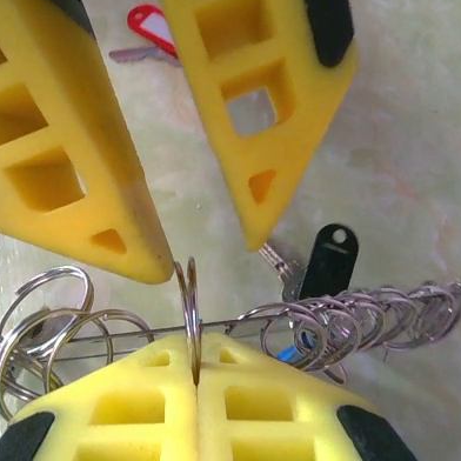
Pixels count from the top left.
Would a gripper starting at the left edge of the image have less or more risk of hitting the black tag at (328, 259) than one at the right edge? Answer in JSON. Answer: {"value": "less"}
If your eyes travel up the frame, which of the red-tagged key at (148, 24) or the black tag at (328, 259) is the final one they meet? Answer in JSON. Answer: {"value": "the red-tagged key"}
Which direction, right or left in the image, do you nudge the black tag at (328, 259) to move it nearer the red-tagged key at (148, 24)? Answer in JSON. Answer: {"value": "left"}
